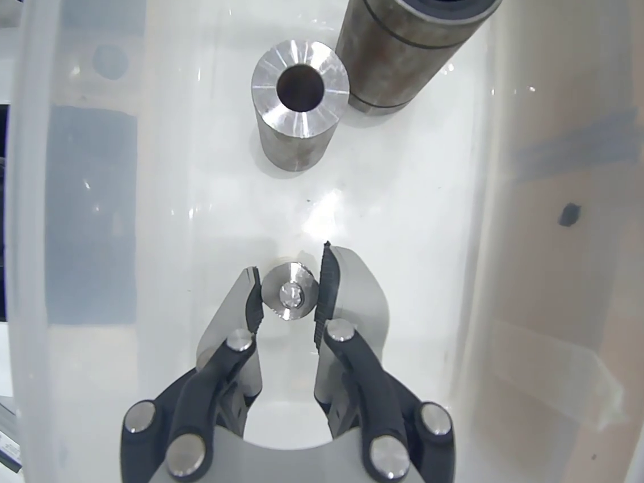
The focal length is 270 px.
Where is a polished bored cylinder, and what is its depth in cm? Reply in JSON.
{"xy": [299, 117], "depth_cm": 10.3}
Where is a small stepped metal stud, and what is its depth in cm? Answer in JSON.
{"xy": [289, 299], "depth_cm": 11.4}
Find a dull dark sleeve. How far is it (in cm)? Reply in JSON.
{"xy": [405, 49], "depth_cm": 9.7}
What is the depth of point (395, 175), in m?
0.157
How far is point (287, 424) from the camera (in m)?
0.172
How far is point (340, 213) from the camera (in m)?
0.158
